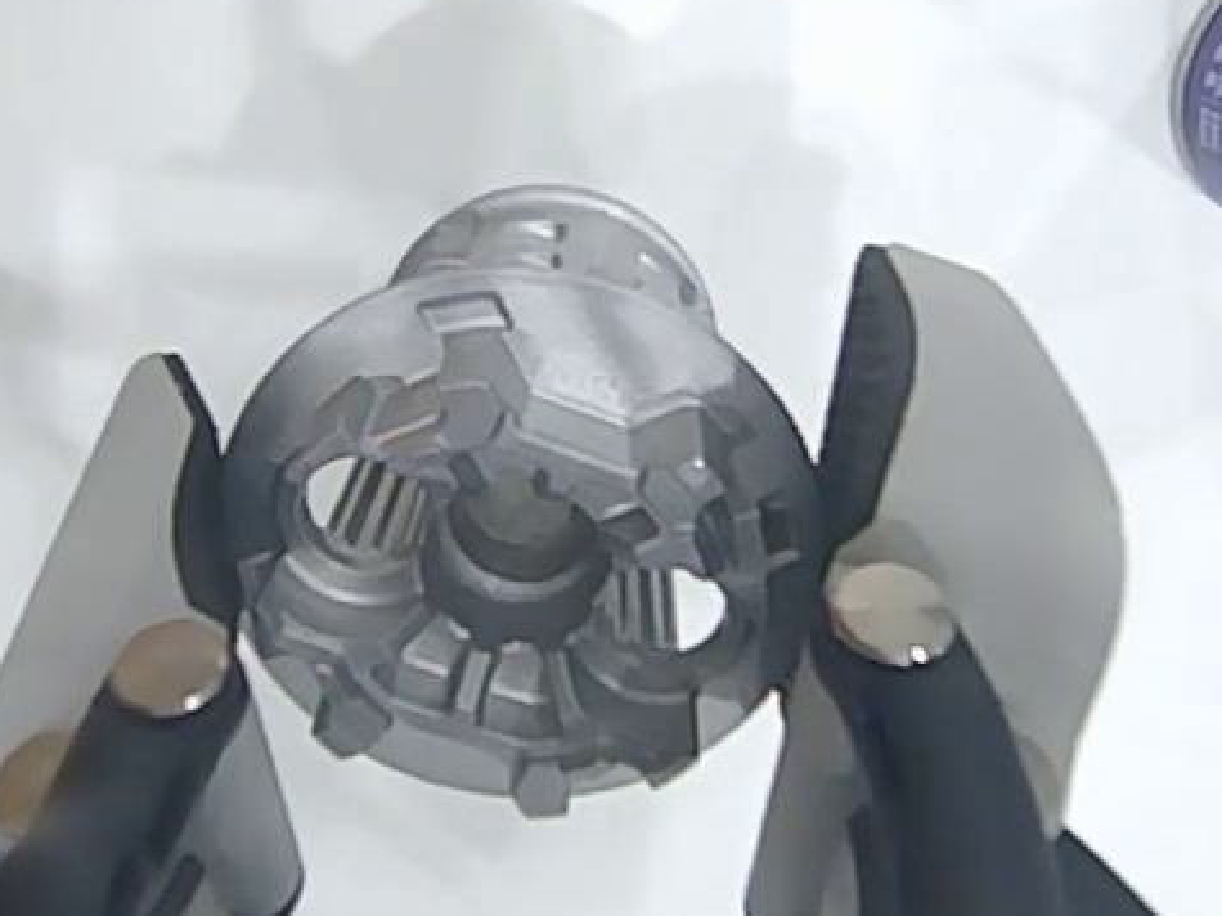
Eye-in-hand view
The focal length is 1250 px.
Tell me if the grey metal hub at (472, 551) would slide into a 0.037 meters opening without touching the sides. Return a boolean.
false

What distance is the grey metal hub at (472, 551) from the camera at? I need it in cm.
11.6 centimeters

